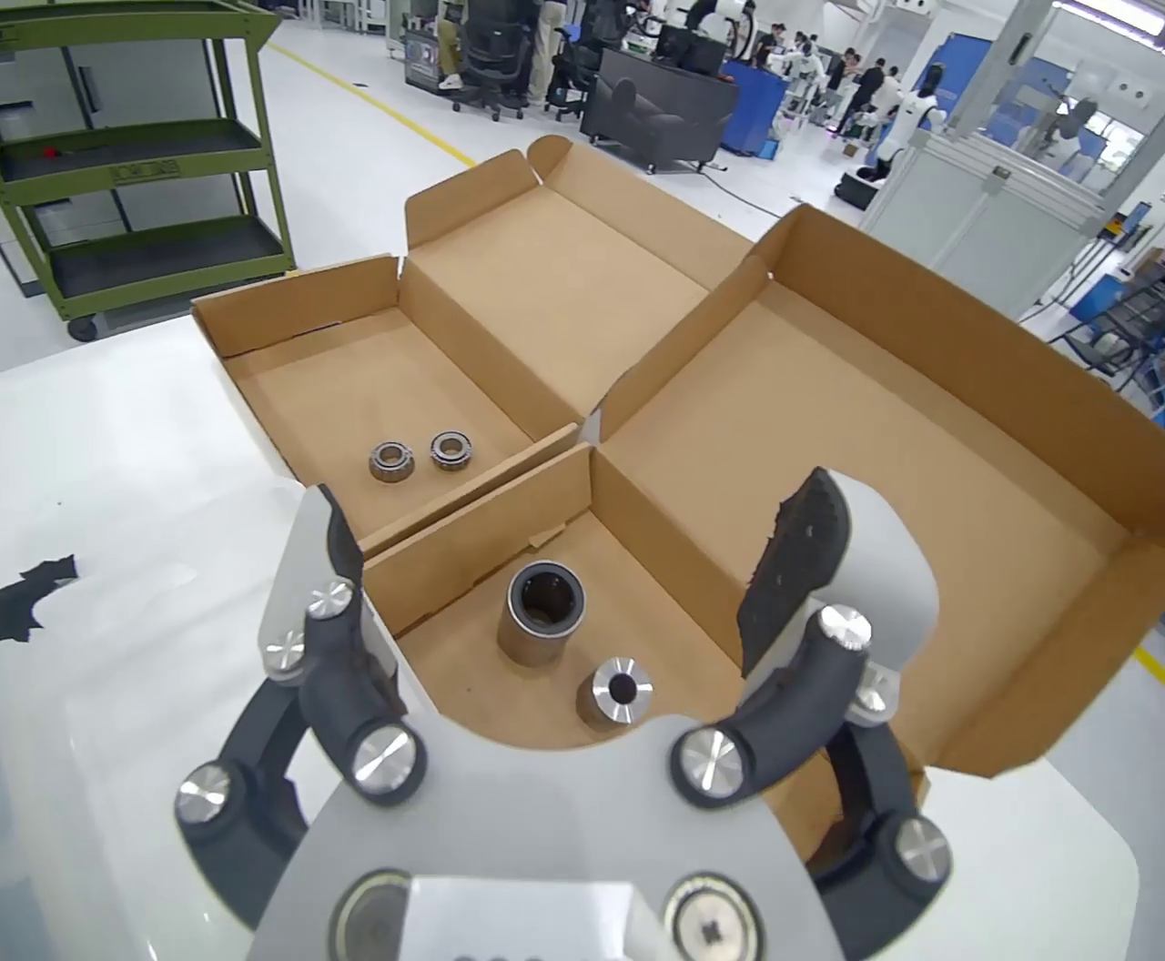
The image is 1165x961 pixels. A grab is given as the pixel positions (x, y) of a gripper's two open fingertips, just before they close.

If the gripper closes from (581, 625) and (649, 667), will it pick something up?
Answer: No

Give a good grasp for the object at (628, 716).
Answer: [[585, 658], [634, 740]]

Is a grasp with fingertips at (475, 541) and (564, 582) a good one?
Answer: No

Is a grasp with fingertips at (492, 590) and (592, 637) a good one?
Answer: Yes

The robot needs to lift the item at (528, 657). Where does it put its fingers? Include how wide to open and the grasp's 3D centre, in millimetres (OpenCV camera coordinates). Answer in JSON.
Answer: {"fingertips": [[491, 596], [591, 632]], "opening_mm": 71, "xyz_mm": [-18, 102, 291]}

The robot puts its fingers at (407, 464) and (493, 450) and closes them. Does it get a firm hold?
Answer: No

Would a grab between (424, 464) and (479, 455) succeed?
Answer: Yes

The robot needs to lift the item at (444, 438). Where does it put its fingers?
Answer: [[422, 456], [479, 451]]

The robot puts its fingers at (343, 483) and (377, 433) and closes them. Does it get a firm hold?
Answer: No

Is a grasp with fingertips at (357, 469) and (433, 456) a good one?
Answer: No

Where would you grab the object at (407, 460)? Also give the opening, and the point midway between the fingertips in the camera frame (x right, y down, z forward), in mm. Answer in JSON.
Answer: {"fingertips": [[356, 474], [424, 459]], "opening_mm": 58, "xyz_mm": [-156, 4, 385]}

